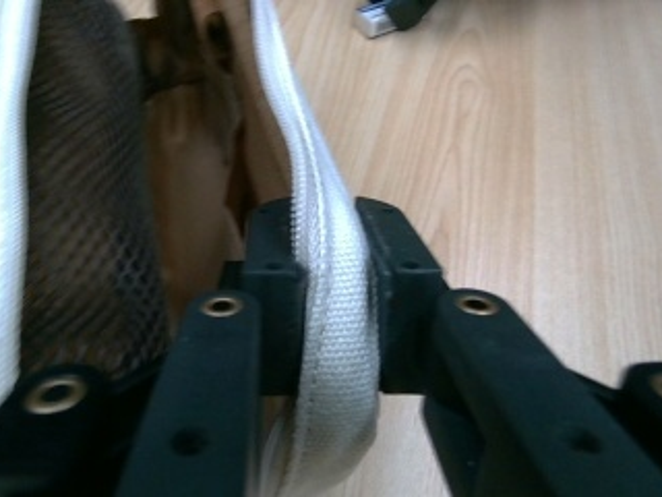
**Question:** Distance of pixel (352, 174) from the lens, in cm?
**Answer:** Close to 21.7cm.

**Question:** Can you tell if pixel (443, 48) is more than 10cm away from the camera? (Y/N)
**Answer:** Y.

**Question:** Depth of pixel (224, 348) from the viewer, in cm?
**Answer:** I'd say 6.4cm.

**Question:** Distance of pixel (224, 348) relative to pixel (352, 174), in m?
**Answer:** Around 0.163m.

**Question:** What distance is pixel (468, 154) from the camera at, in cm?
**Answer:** I'd estimate 22.7cm.

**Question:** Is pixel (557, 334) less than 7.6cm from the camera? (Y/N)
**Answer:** N.

